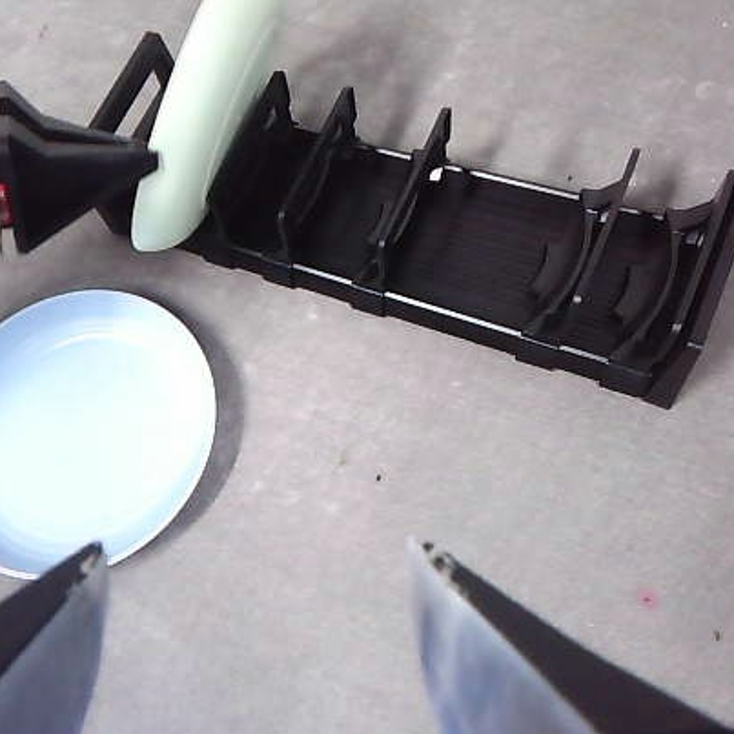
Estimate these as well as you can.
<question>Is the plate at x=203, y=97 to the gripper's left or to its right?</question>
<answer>left</answer>
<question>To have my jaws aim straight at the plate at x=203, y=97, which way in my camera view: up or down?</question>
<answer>up</answer>
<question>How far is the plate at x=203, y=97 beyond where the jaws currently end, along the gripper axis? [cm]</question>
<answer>33.6</answer>
